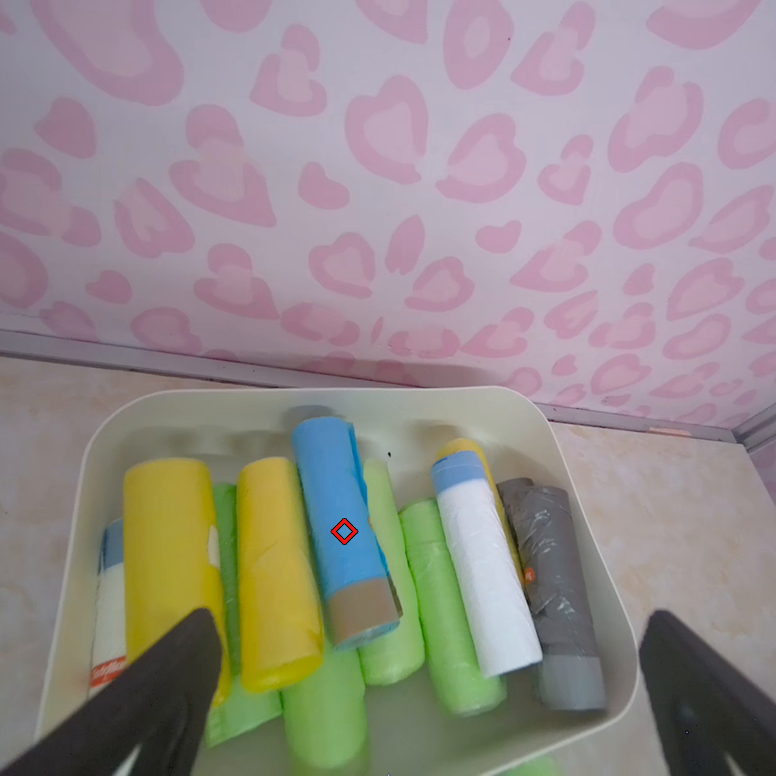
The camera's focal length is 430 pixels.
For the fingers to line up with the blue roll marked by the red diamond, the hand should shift 5.6 centimeters to the left.
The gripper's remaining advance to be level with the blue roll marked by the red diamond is 15.3 centimeters.
